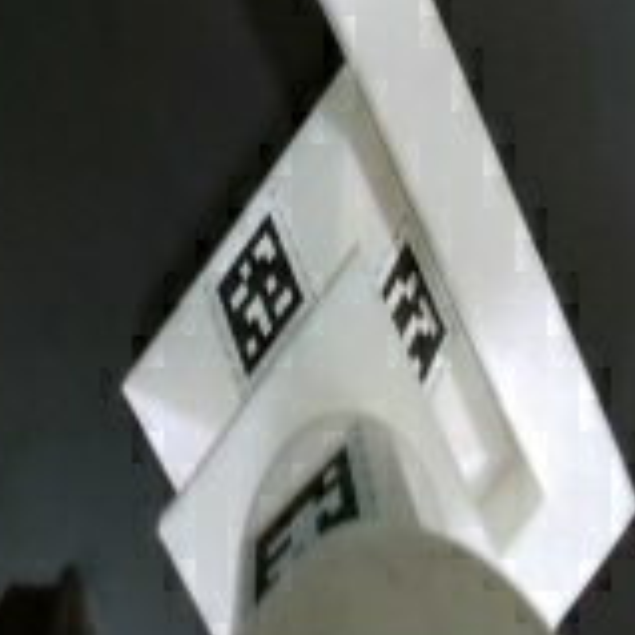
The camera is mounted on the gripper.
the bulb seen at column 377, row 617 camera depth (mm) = 67
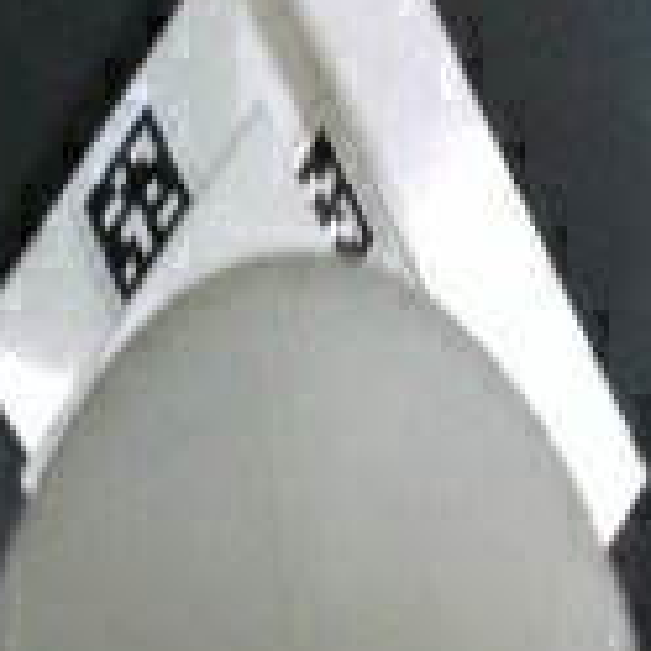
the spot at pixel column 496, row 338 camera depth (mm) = 191
